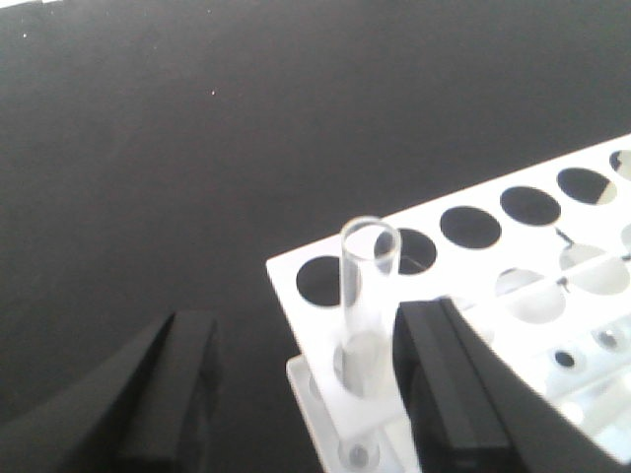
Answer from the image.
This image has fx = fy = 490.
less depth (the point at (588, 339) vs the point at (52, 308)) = The point at (588, 339).
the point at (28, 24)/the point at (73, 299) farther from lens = The point at (28, 24).
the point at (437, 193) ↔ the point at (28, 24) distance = 0.525 meters.
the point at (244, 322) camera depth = 0.295 meters.
